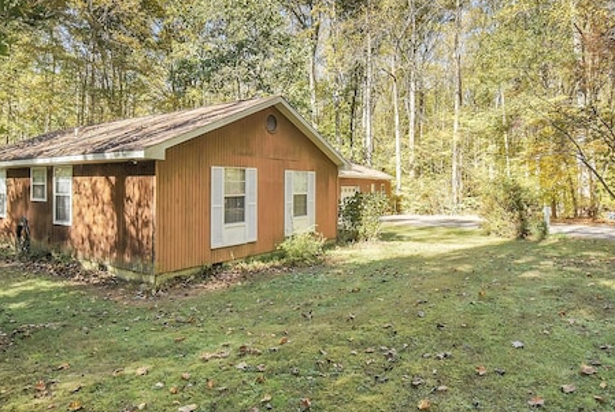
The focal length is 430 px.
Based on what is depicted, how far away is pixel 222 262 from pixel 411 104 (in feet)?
69.7

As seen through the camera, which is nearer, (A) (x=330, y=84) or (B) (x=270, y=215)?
(B) (x=270, y=215)

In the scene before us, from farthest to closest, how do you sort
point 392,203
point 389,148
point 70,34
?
point 389,148 > point 392,203 > point 70,34

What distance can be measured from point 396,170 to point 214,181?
19825 mm

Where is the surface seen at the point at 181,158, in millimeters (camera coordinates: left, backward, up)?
(2483, -8451, 935)

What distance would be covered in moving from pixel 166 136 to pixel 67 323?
3.71m

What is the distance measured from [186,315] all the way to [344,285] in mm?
3034

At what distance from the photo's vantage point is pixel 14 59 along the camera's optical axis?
20.5 m

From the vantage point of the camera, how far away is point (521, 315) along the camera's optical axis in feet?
19.5

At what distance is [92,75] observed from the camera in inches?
898

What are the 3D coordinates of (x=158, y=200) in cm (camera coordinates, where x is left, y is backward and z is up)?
(279, -797, 10)

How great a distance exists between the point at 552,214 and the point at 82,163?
18.9m

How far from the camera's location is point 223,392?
3.76m

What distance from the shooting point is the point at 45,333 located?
538 centimetres

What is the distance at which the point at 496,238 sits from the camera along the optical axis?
1408 centimetres

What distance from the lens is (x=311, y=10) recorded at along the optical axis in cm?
2578

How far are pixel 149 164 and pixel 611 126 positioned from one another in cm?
923

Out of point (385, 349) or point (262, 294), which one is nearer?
point (385, 349)

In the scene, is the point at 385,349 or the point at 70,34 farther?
the point at 70,34

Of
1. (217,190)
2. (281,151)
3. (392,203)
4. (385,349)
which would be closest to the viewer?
(385,349)

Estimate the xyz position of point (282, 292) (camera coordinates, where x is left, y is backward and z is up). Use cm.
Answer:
(45, -768, -154)

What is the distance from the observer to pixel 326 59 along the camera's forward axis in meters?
26.1

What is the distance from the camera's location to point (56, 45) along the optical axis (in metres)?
21.6
